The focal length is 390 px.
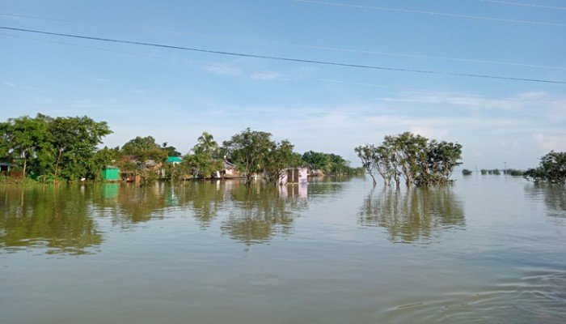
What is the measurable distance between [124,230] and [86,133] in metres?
40.3

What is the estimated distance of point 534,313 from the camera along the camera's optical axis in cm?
627

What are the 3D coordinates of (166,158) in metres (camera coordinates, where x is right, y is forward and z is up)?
(-17.57, 59.72, 0.55)

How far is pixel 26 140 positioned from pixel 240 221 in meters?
37.5

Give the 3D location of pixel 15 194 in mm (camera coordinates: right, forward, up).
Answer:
(-20450, 30188, -2506)

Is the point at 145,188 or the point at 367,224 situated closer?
the point at 367,224

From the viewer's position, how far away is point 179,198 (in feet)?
97.1

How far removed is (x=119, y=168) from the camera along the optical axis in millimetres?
58562

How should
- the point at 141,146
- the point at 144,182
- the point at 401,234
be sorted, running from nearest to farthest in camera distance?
the point at 401,234 < the point at 144,182 < the point at 141,146

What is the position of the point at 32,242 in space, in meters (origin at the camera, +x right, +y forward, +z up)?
(-7.24, 11.41, -2.33)

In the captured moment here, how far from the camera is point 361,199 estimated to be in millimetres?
30625

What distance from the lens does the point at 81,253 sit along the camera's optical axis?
33.1 feet

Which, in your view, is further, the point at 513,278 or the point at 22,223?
the point at 22,223

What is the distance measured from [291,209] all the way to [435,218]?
7627mm

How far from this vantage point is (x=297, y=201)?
1115 inches

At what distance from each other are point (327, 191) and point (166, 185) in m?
22.2

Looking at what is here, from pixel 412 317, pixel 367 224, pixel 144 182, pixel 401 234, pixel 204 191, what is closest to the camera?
pixel 412 317

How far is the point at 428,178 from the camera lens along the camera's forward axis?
178ft

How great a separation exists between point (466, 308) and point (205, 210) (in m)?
16.2

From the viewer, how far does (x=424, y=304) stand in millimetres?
6746

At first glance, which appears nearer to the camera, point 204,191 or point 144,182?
point 204,191

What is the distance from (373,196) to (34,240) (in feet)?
90.6

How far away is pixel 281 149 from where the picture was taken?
5844cm
